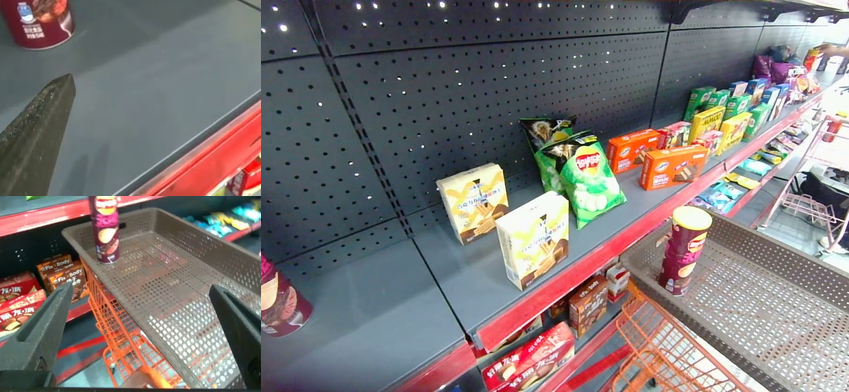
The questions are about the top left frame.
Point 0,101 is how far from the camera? approximately 29.3 cm
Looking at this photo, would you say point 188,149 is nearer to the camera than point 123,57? yes
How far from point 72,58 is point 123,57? approximately 5.4 cm
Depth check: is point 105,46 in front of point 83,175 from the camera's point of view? no
